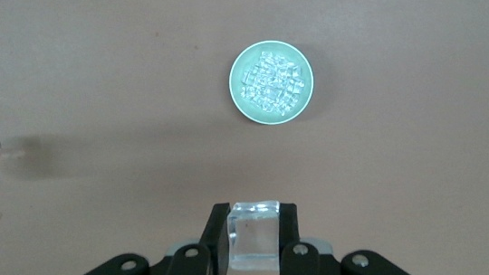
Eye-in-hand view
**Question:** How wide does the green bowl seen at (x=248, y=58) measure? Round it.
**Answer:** 14 cm

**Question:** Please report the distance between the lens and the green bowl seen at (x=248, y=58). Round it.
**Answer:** 58 cm

